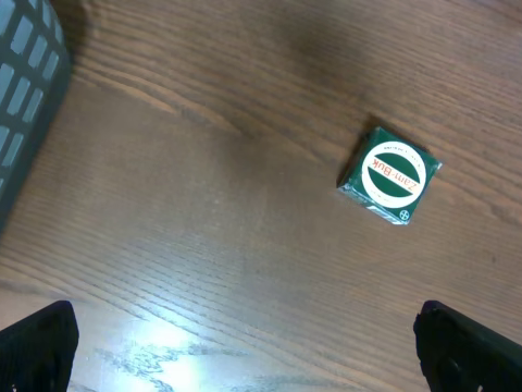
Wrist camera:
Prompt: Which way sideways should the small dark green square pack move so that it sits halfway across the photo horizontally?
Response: left

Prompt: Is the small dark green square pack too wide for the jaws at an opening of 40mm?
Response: yes

